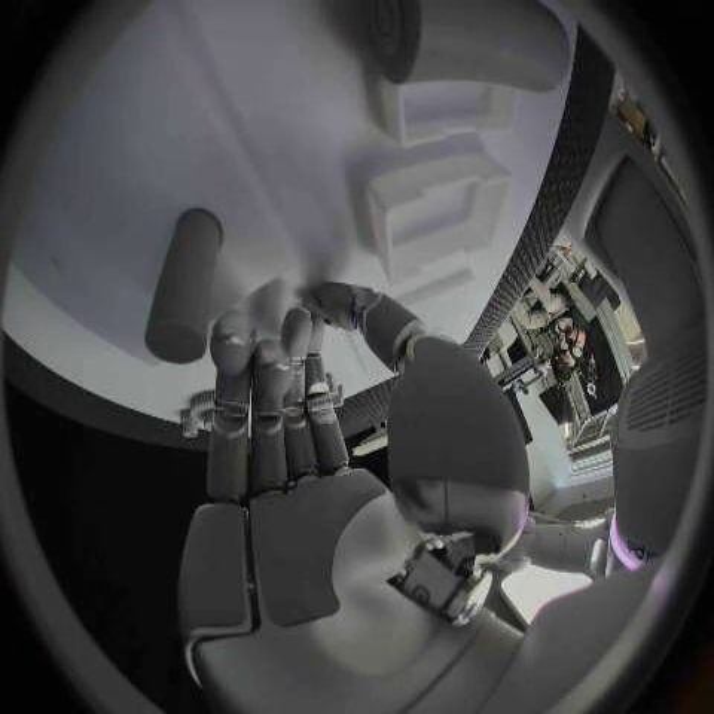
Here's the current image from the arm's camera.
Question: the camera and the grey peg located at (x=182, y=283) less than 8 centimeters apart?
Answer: Yep

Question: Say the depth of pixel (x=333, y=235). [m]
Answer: The camera is 0.089 meters from pixel (x=333, y=235).

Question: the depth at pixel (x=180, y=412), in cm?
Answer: Looks like 16.5 centimeters.

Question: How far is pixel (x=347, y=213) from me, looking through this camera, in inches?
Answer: About 3.2 inches.

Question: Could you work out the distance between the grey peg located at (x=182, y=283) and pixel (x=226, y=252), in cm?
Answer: Just about 3.3 centimeters.

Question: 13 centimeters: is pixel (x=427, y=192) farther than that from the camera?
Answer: Nope

